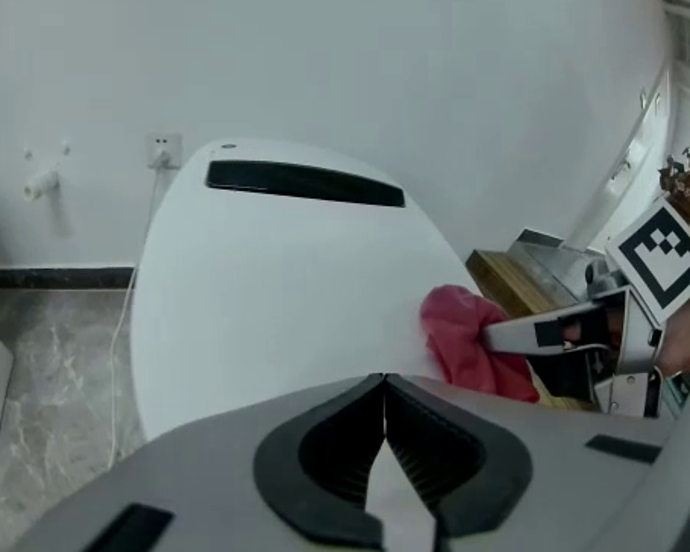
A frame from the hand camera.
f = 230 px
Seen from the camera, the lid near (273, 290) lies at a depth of 19.7 cm.
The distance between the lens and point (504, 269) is 102.5 cm.
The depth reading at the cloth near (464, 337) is 18.3 cm.
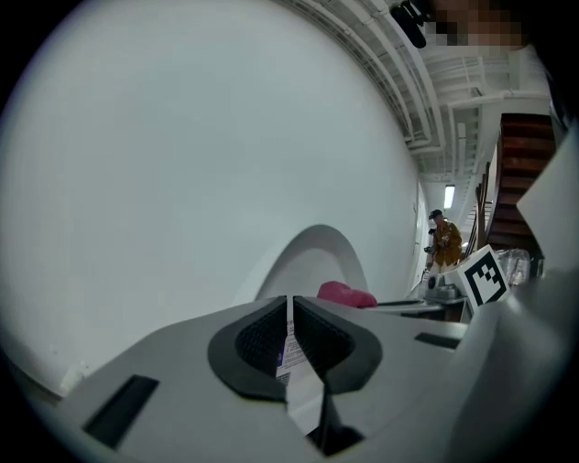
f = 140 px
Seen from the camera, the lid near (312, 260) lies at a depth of 26.1 cm.
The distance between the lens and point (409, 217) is 128.0 cm.
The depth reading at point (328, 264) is 29.1 cm.
